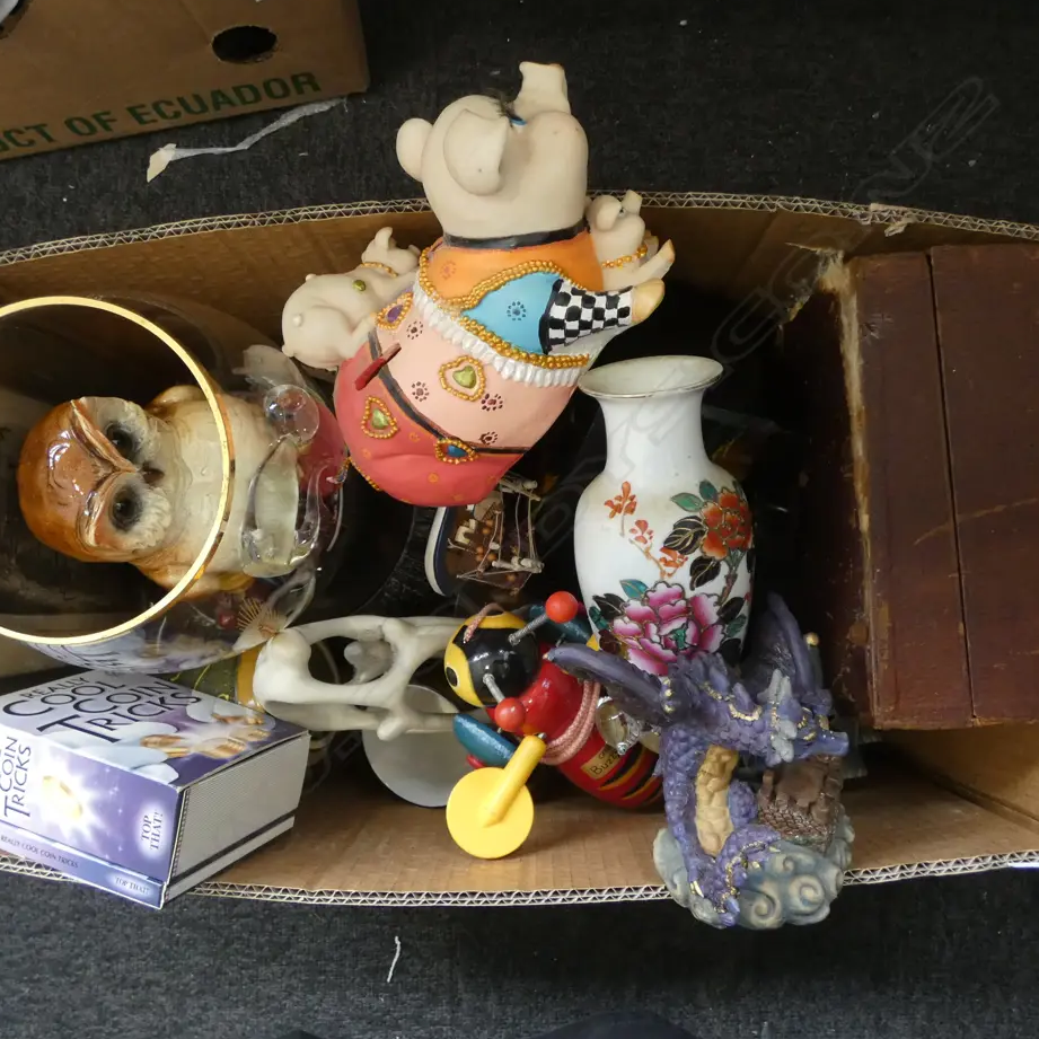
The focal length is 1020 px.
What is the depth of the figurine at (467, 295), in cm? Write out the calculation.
Edges: (588, 147), (338, 426)
Real size ≈ 14.9 cm
Apparent size = √((588 - 338)² + (426 - 147)²) = 375 px
Distance from the camera = focal length · real size / apparent size = 1020 · 14.9 / 375 = 40.5 cm
